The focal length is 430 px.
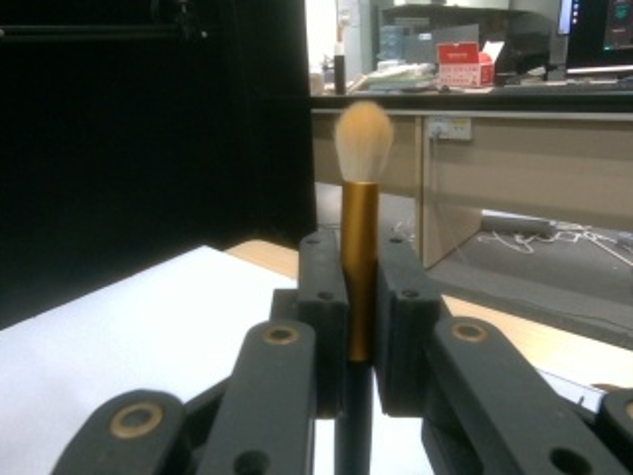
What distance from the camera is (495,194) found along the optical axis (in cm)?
152.4

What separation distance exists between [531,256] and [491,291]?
1.229 feet

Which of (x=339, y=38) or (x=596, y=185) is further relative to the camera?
(x=339, y=38)

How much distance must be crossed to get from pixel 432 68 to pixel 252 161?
94.2 centimetres

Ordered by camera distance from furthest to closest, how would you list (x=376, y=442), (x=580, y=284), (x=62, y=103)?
(x=580, y=284) > (x=62, y=103) > (x=376, y=442)

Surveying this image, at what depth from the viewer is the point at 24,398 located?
372 mm

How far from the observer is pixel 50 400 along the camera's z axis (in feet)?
1.208

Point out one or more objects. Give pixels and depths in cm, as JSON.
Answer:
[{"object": "makeup brush", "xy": [361, 246], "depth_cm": 9.2}]

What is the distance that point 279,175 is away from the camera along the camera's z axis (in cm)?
150.6

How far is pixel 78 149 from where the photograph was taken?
45.31 inches

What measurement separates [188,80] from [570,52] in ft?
4.360

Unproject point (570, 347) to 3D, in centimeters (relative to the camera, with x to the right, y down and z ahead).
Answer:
(23.1, 10.0, 39.1)

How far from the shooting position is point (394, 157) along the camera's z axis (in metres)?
1.714

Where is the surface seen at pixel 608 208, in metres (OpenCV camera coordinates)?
(0.893, -0.088, 1.316)

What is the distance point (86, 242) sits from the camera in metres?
1.204

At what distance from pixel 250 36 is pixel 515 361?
1478 mm

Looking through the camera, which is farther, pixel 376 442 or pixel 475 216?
pixel 475 216

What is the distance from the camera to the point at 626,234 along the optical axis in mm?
1904
